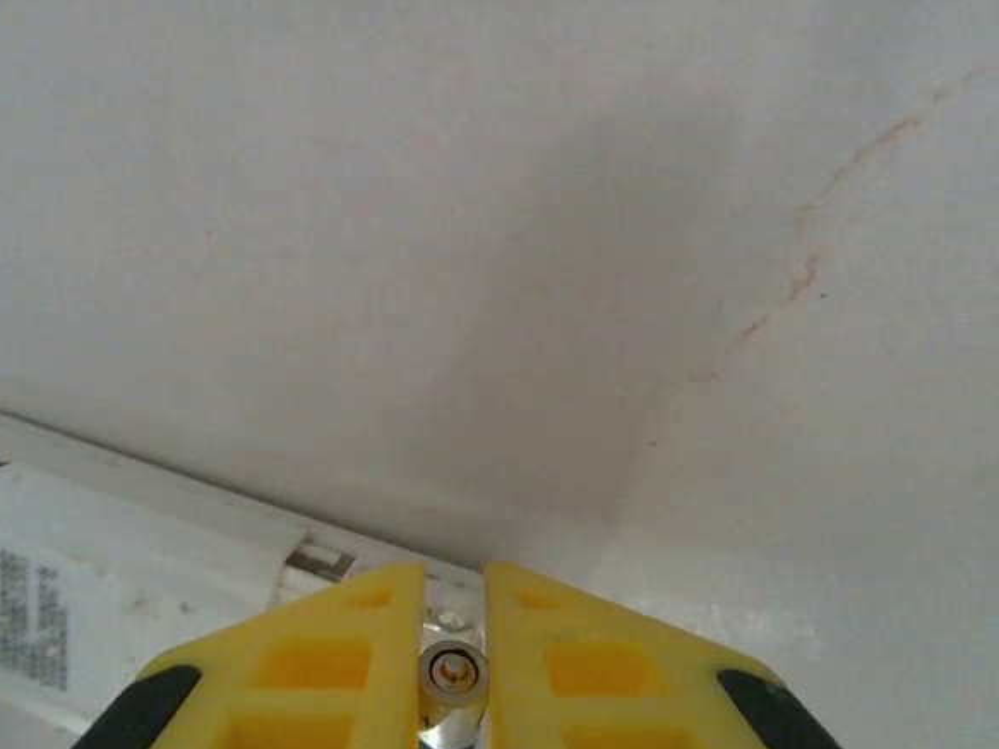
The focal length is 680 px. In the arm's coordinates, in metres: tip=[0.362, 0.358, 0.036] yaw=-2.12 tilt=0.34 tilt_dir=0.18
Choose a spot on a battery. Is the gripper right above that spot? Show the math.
Battery: pixel (453, 679)
Spot straight below the gripper: (481, 537)
Error right in the image ~ 0.001 m
Error up in the image ~ -0.008 m
Image right, in the arm's axes = (cos(yaw), sin(yaw)) = (cos(-2.12), sin(-2.12)) = (-0.522, -0.853)
Image up, in the arm's axes = (-sin(yaw), cos(yaw)) = (0.853, -0.522)
Move = error right * image right + error up * image up = 0.001 * (-0.522, -0.853) + (-0.008) * (0.853, -0.522) = (-0.007, 0.003) m
Target = tip + move = (0.362, 0.358) + (-0.007, 0.003) = (0.355, 0.361) m
Distance to move = sqrt((-0.007)**2 + 0.003**2) = 0.008 m
Lined up (within 0.02 m)? 0.008 < 0.02, so yes
